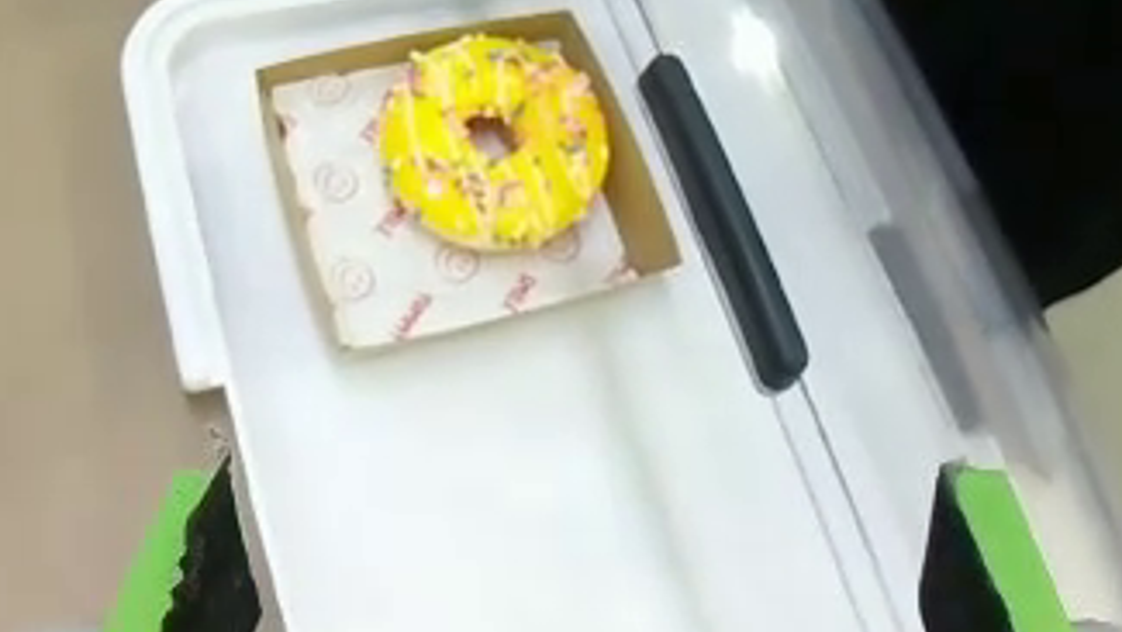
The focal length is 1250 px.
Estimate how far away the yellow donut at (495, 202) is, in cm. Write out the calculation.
Physical size ≈ 9.2 cm
Edges: (378, 141), (605, 141)
Apparent size = 605 - 378 = 227 px
Depth = focal length * physical size / apparent size = 1250 * 9.2 / 227 = 50.7 cm
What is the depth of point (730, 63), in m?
0.583
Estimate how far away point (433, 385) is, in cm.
47.5
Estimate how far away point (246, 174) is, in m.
0.501
